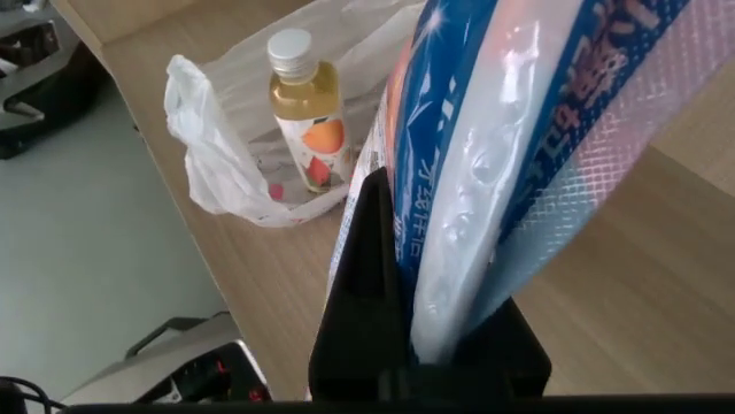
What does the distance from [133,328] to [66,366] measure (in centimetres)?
20.3

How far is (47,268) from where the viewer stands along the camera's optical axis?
1.267 meters

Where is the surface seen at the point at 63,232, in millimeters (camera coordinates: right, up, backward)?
(-1092, -105, -1337)

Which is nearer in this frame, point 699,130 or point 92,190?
point 699,130

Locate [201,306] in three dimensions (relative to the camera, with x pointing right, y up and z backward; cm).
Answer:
(-52.2, -32.3, -117.7)

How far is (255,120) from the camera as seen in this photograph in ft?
1.572

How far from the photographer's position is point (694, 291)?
15.24 inches

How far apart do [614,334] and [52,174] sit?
1881mm

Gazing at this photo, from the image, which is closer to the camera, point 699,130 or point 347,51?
point 699,130

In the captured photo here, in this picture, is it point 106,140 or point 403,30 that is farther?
point 106,140

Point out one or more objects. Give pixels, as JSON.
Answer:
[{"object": "packet", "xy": [518, 137]}]

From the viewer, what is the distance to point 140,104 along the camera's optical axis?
56.4 centimetres

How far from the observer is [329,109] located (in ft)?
1.140

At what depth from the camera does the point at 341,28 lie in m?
0.495

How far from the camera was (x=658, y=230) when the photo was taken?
1.390ft

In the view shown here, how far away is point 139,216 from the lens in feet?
4.480

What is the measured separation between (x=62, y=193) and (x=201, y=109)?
149.5cm

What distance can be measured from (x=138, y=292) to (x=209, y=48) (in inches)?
36.95
